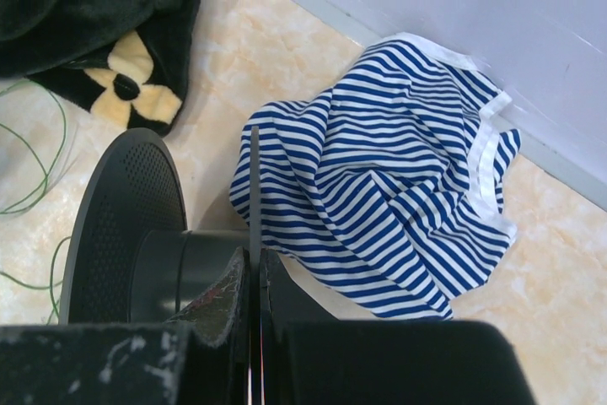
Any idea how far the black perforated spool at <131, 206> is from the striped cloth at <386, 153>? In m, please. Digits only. 0.199
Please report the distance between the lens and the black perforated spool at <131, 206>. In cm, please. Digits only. 19.0
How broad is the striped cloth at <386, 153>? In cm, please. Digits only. 21.5
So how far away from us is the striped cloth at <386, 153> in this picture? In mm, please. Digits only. 292
